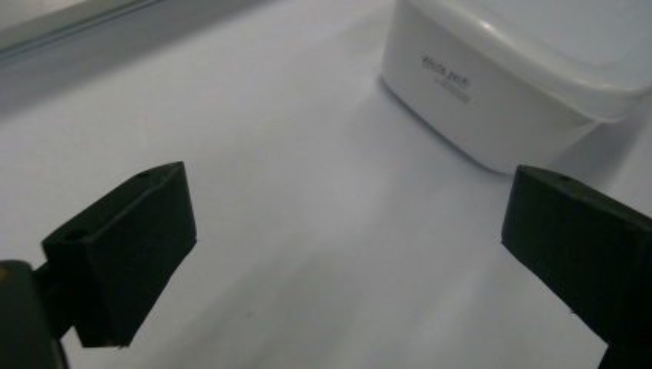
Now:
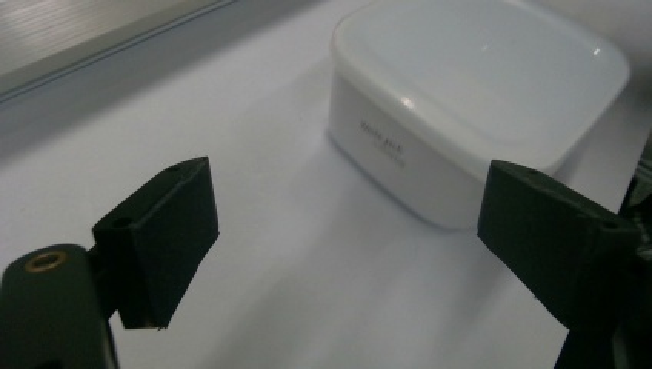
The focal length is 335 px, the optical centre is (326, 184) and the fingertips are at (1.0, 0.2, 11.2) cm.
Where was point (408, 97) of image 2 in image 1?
[486, 20]
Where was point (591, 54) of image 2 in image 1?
out of view
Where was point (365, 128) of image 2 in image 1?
[426, 63]
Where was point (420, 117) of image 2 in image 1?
[499, 39]
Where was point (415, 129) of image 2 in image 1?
[491, 53]
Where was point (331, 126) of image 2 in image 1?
[385, 70]
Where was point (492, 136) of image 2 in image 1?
[578, 58]
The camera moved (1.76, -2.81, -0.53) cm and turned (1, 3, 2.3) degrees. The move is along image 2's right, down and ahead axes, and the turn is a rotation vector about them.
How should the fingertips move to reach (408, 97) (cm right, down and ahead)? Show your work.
Match in image 1: (486, 20)
Lens distortion: small
With the camera's turn undone = (486, 20) rotated by (-1, -3, -2.3) degrees = (457, 25)
Disparity in y = 25 - 97 = -72 px
Pixels from centre = 25 - 184 = -159 px
Depth = (focal length × move down - pixels from centre × move ahead) / disparity = (335 × (-2.81) - (-159) × (-0.53)) / (-72) = (-941.35 - 84.27) / (-72) = -1025.62 / (-72) = 14.2 cm
Right of the camera = (x - centre x) × depth / focal length = (408 - 326) × 14.2 / 335 = 3.5 cm
Down from the camera = (y - centre y) × depth / focal length = (97 - 184) × 14.2 / 335 = -3.7 cm
From the fingertips = (right, down, depth) - fingertips = (3.5, -3.7, 14.2) - (1.0, 0.2, 11.2) = (2.5, -3.9, 3.0) cm
If I closed now, would that point be between the fingertips? no
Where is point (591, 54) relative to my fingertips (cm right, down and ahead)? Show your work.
Match in image 1: out of view, so can't triangulate
Estimated depth ≈ 16.1 cm
Right of the camera ≈ 12.9 cm
Down from the camera ≈ -6.3 cm
From the fingertips = (right, down, depth) - fingertips = (12.9, -6.3, 16.1) - (1.0, 0.2, 11.2) = (11.9, -6.5, 4.9) cm
If I closed now, would that point be between the fingertips? no
